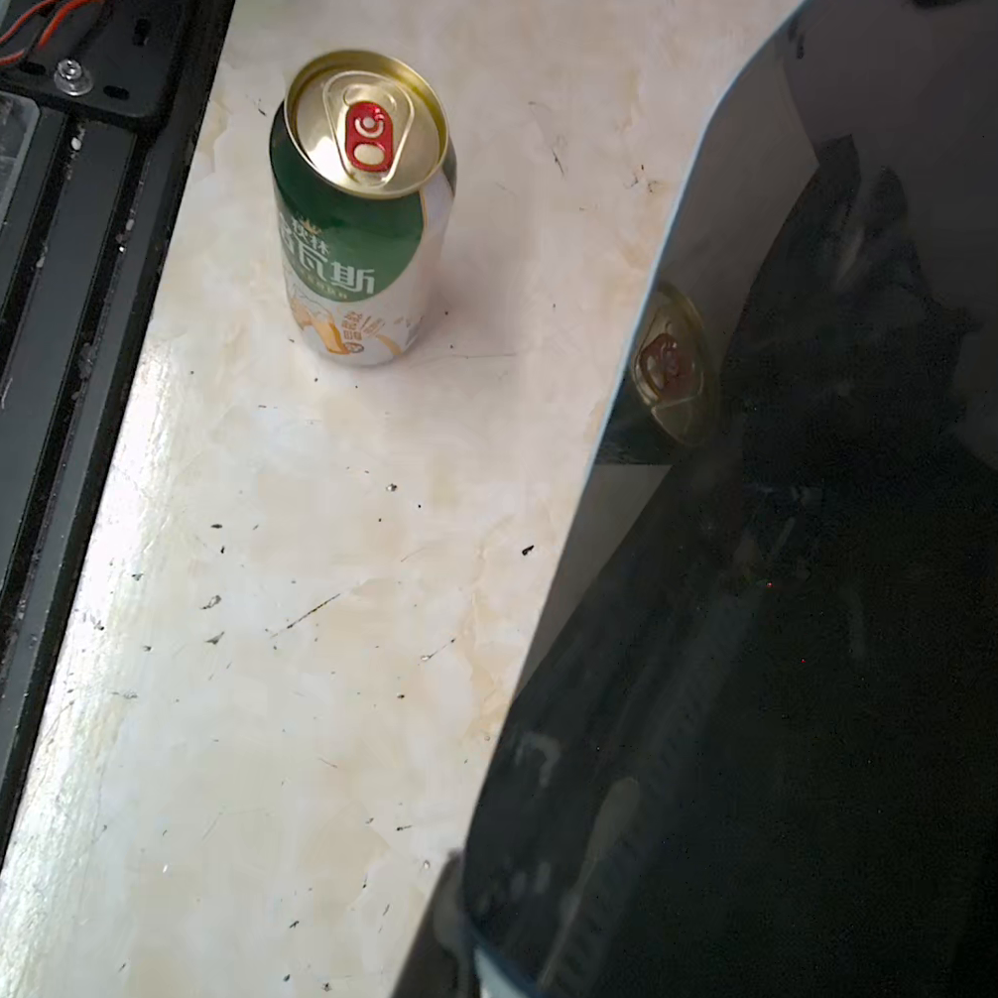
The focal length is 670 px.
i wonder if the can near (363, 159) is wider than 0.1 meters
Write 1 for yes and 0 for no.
0
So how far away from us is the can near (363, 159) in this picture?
0.222 meters.
